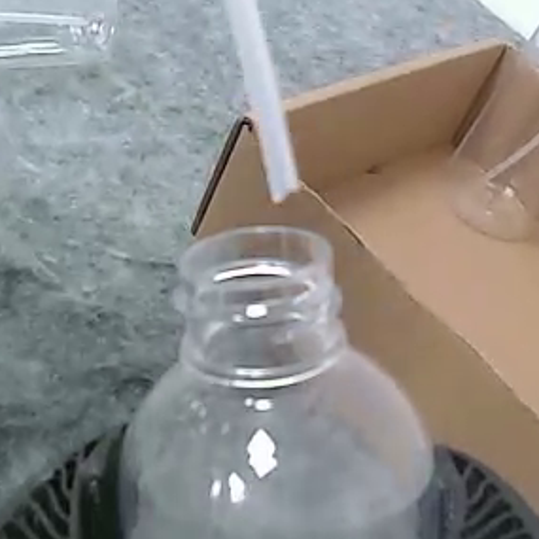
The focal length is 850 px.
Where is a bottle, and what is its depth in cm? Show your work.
Location: (278, 462)
Edges: (123, 482), (428, 482)
Size in the image = 428 - 123 = 305 px
Real size: about 4.1 cm
Depth = focal length * real size / size in the image = 850 * 4.1 / 305 = 11.4 cm
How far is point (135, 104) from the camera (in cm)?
32.0
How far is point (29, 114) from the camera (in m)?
0.296
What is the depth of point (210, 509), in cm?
10.7
